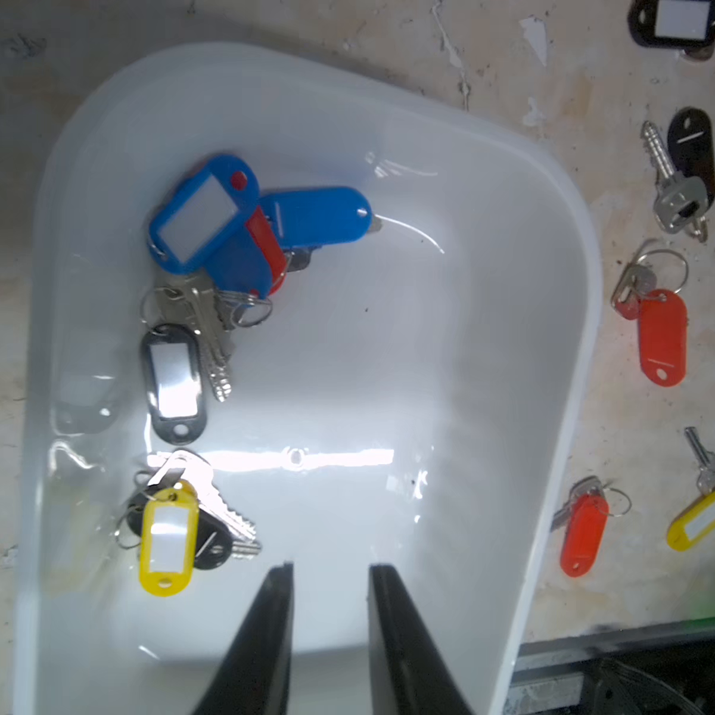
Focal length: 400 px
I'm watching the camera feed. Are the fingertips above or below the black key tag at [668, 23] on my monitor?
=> Below.
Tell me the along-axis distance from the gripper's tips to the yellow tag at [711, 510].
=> About 11.9cm.
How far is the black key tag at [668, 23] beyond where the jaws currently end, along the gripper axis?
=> About 17.1cm.
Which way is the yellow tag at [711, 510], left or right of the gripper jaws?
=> Right.
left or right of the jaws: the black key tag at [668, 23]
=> Right.
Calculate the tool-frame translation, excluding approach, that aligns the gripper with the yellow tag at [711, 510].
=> Right by 23.0cm, down by 10.3cm.
